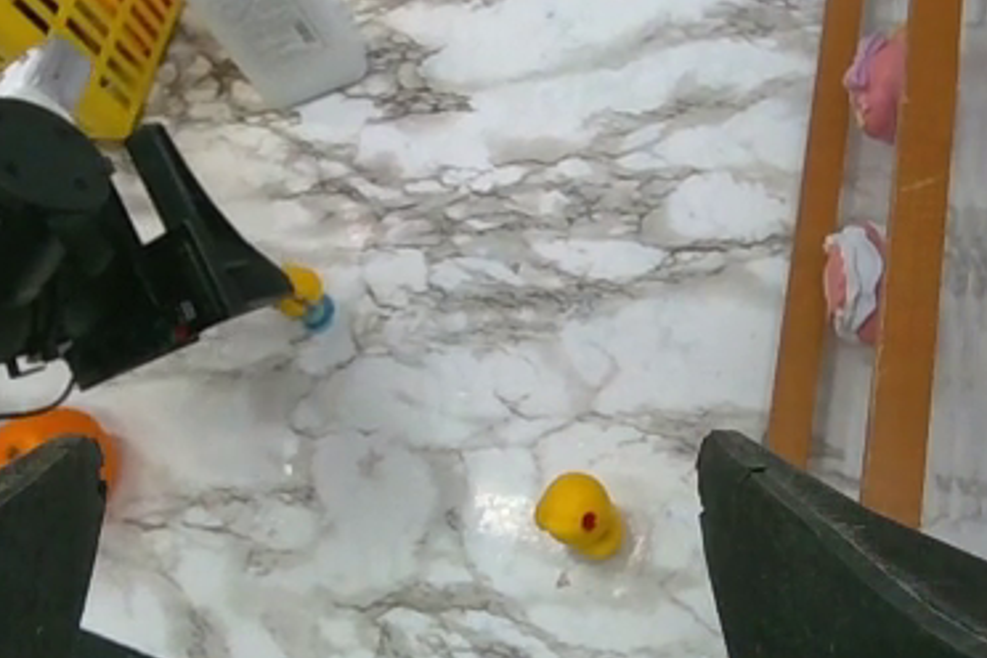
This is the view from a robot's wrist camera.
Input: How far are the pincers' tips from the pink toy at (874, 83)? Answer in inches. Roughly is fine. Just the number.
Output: 18
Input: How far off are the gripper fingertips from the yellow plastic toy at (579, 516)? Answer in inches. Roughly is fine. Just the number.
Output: 14
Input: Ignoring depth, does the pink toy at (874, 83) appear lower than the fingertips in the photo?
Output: no
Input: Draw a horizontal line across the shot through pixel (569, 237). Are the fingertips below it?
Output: yes
